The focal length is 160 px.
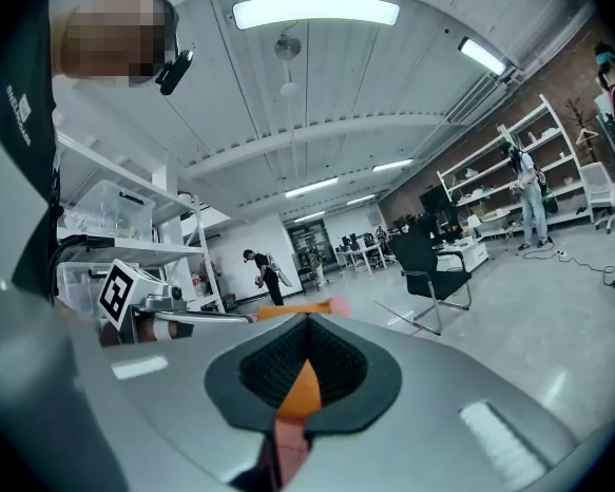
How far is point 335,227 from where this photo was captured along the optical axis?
519.7 centimetres

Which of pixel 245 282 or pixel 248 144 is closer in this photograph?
pixel 248 144

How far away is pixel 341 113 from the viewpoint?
6.052 feet

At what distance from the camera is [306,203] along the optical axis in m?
4.949

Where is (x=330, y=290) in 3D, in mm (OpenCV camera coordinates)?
(603, 1178, 4106)

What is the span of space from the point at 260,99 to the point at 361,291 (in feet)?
11.881

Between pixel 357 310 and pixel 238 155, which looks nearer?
pixel 238 155

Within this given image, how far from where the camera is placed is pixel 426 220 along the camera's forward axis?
307.7cm

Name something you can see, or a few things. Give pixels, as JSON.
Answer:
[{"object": "cushion", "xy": [302, 385]}]

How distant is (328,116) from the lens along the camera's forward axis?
73.56 inches

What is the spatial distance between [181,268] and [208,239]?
3694 mm

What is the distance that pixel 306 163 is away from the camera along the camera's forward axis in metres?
2.965

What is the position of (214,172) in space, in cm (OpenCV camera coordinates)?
(-156.5, -120.6, 229.9)

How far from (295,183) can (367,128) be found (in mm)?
2096

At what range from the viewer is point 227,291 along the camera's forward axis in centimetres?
466.5

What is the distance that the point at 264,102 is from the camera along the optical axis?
139.1 cm

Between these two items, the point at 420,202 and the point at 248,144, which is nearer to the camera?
the point at 248,144

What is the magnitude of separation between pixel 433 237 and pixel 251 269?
5048mm
